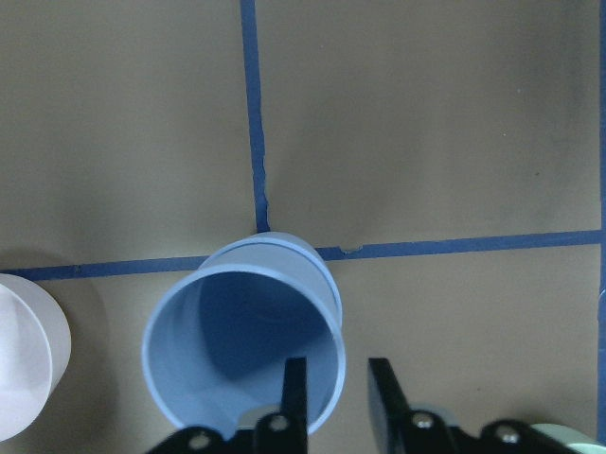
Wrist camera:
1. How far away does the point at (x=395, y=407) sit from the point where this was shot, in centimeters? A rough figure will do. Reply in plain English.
The point at (x=395, y=407) has a depth from the camera of 13 centimeters.
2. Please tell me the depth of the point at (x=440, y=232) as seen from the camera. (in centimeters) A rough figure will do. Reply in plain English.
In this image, the depth of the point at (x=440, y=232) is roughly 31 centimeters.
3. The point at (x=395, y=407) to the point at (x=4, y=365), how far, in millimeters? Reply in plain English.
Measured point to point, the point at (x=395, y=407) and the point at (x=4, y=365) are 329 millimeters apart.
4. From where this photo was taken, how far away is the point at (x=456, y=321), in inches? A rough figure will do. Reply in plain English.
The point at (x=456, y=321) sits 13 inches from the camera.
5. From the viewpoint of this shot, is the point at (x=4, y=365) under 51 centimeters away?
Yes
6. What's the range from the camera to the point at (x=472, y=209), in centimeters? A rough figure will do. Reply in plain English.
The point at (x=472, y=209) lies at roughly 31 centimeters from the camera.
